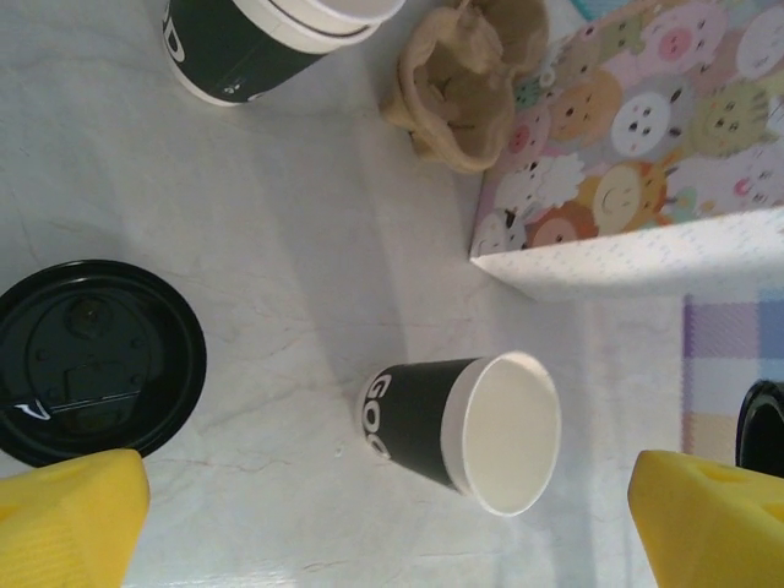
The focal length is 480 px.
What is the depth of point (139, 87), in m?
0.26
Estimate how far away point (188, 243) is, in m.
0.27
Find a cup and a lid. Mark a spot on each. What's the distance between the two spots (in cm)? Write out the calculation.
Cup: pixel (458, 419), depth ≈ 24.0 cm
Lid: pixel (104, 349), depth ≈ 22.0 cm
Gap across the image ≈ 17.0 cm
Depth gap = 24.0 - 22.0 = 2.0 cm
Straight-line distance = √(gap across the image² + depth gap²) = √(17.0² + 2.0²) = 17.1 cm
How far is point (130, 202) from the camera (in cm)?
24.8
